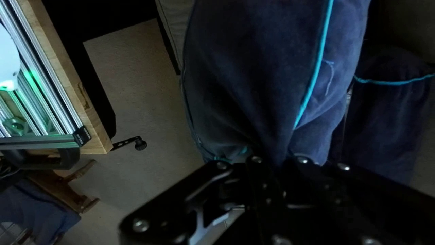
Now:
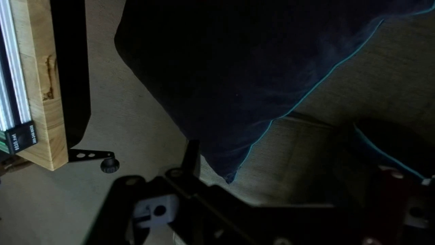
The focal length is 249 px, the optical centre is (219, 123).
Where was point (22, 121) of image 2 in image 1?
[79, 127]
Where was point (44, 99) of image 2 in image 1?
[85, 109]
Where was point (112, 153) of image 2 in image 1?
[139, 136]
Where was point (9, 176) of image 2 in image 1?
[85, 220]
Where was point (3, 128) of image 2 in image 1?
[71, 132]
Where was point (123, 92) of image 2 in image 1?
[140, 112]
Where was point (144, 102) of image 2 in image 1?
[158, 112]
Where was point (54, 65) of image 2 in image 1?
[83, 88]
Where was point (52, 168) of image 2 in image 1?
[105, 152]
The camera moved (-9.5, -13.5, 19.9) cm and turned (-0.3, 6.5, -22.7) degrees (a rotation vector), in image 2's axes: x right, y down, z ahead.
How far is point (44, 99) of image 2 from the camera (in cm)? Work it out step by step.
In image 1: (85, 109)
Lens distortion: small
With the camera's turn undone = (85, 109) rotated by (0.3, -6.5, 22.7) degrees = (64, 47)
Parallax in y = 47 − 99 = -52 px
Pixels from centre = 47 − 123 = -76 px
Depth = (focal length × move down − pixels from centre × move ahead) ÷ parallax = (249 × (-13.5) − (-76) × 19.9) ÷ (-52) = (-3361.5 − (-1512.4)) ÷ (-52) = -1849.1 ÷ (-52) = 35.6 cm
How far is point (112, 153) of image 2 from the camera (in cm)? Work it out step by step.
In image 1: (139, 136)
Lens distortion: small
With the camera's turn undone = (139, 136) rotated by (0.3, -6.5, 22.7) degrees = (109, 96)
Parallax in y = 96 − 153 = -57 px
Pixels from centre = 96 − 123 = -27 px
Depth = (focal length × move down − pixels from centre × move ahead) ÷ parallax = (249 × (-13.5) − (-27) × 19.9) ÷ (-57) = (-3361.5 − (-537.3)) ÷ (-57) = -2824.2 ÷ (-57) = 49.5 cm
